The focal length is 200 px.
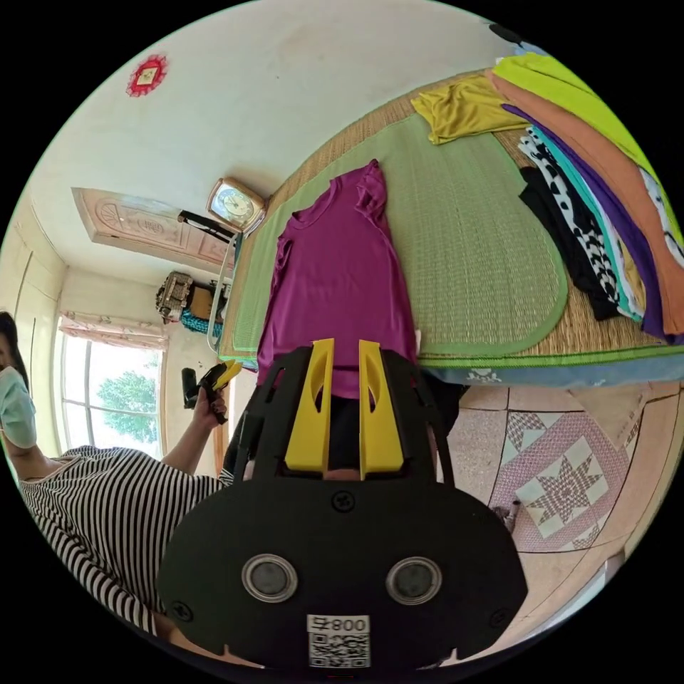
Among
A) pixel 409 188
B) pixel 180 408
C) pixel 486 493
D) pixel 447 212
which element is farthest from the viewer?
pixel 180 408

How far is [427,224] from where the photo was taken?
0.915ft

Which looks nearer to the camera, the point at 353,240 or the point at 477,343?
the point at 477,343

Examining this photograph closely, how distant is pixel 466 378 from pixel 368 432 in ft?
0.820

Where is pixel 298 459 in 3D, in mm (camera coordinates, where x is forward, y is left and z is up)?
(60, 15, -38)

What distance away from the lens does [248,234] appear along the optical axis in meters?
1.125

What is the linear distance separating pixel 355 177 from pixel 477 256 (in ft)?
1.382

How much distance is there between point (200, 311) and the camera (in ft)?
6.983

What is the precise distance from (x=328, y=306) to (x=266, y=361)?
11.72 inches

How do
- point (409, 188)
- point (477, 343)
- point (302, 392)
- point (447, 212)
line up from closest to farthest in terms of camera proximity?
point (302, 392)
point (477, 343)
point (447, 212)
point (409, 188)

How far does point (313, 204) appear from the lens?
57.8 cm

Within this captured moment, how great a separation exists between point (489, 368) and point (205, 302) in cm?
284.3

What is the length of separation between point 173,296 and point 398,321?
2606mm

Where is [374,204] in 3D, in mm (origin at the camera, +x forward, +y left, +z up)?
(359, -65, 303)

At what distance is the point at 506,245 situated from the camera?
0.618ft

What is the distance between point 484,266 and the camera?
211mm

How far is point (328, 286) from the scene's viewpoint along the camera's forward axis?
0.429 m

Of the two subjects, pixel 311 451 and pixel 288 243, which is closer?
pixel 311 451

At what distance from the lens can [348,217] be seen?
42.9 cm

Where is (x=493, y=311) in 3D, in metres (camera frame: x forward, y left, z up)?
(0.199, -0.181, 0.044)

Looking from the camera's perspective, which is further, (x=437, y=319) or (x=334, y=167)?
(x=334, y=167)

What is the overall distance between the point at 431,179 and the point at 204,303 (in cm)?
273.0

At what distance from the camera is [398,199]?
0.329 metres
